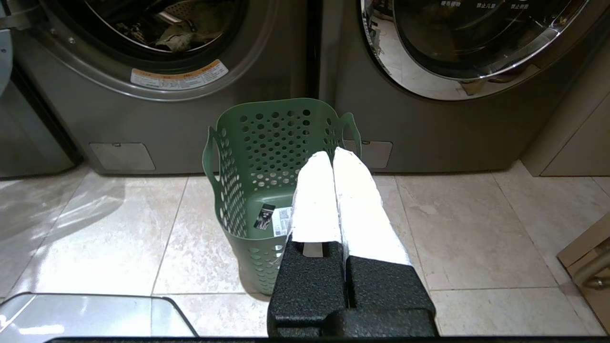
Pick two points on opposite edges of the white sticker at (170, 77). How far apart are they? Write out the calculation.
Actual size ~ 23.4 cm
Endpoints: (131, 82), (228, 71)
Apparent size = sqrt((228 - 131)**2 + (82 - 71)**2) = 98 px
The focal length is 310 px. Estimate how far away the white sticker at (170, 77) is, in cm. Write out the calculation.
Depth = focal length * actual size / apparent size = 310 * 23.4 / 98 = 74.0 cm
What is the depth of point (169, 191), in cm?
95.6
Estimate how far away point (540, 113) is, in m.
0.84
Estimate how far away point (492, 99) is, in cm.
79.3
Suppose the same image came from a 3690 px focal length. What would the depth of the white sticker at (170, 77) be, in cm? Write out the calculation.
Depth = focal length * actual size / apparent size = 3690 * 23.4 / 98 = 881.1 cm
